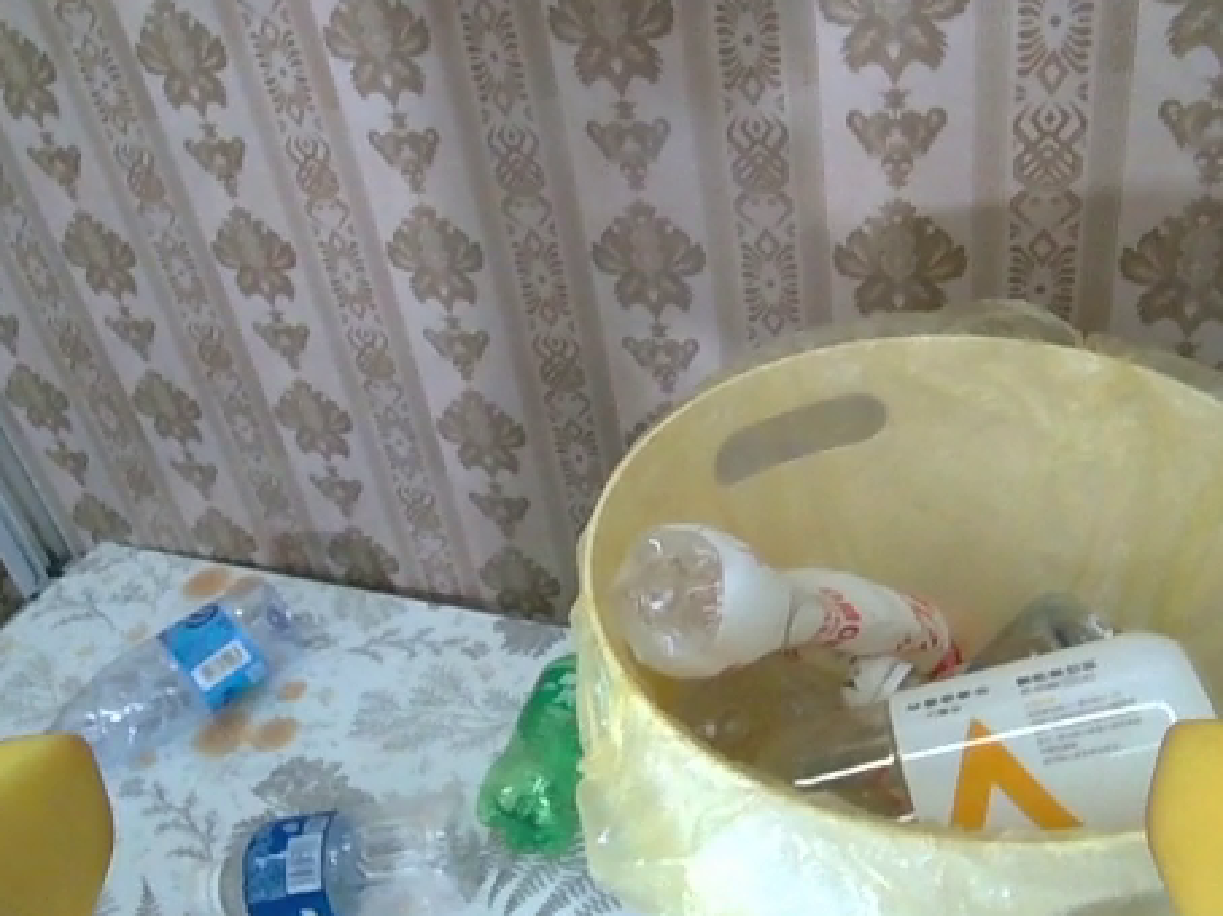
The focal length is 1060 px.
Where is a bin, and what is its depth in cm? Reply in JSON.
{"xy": [971, 472], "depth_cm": 50.2}
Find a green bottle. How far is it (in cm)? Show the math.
Pixel: (529, 798)
Edges: (526, 849), (532, 693)
Apparent size = sqrt((532 - 526)^2 + (849 - 693)^2) = 156 px
Physical size ≈ 9.0 cm
Distance = focal length * physical size / apparent size = 1060 * 9.0 / 156 = 61.2 cm
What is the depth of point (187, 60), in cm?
64.3
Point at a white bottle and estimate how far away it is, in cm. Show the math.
Pixel: (168, 682)
Edges: (154, 640), (202, 724)
Apparent size = sqrt((202 - 154)^2 + (724 - 640)^2) = 97 px
Physical size ≈ 7.2 cm
Distance = focal length * physical size / apparent size = 1060 * 7.2 / 97 = 78.7 cm
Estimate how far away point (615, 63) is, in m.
0.551
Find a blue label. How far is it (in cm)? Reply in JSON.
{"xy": [211, 647], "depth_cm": 74.9}
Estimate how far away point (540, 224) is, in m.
0.622
